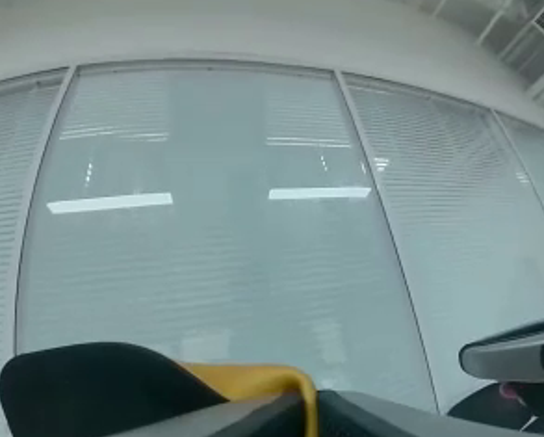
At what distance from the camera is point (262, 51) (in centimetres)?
117.4

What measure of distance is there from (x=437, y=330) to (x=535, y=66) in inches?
121.55

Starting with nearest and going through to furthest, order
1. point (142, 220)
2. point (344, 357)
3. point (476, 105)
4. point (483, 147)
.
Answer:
point (344, 357), point (142, 220), point (483, 147), point (476, 105)

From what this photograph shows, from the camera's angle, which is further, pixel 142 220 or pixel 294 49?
pixel 294 49

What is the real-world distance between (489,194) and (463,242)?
15.19 inches

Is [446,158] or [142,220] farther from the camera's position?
[446,158]

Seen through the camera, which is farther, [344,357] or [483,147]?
[483,147]

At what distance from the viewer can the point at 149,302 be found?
64.8 cm

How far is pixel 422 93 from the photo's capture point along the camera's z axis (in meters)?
1.299

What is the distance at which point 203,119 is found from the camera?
942mm

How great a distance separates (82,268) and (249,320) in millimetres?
448

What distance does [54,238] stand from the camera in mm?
677

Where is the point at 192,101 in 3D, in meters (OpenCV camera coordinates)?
(-0.288, -0.417, 0.977)

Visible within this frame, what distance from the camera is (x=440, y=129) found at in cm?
119.1

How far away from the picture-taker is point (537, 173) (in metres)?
1.272

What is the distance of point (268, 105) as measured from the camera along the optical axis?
3.372 feet

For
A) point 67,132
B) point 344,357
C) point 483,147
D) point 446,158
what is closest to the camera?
point 344,357

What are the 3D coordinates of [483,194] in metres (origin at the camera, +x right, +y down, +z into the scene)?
(0.933, -0.131, 1.045)

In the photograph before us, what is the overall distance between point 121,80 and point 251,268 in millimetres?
870

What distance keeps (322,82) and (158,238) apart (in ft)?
3.028

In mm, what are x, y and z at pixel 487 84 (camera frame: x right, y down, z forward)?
(1525, -1036, 1622)

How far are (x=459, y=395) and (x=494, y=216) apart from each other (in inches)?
30.95

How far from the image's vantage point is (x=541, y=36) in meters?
1.774
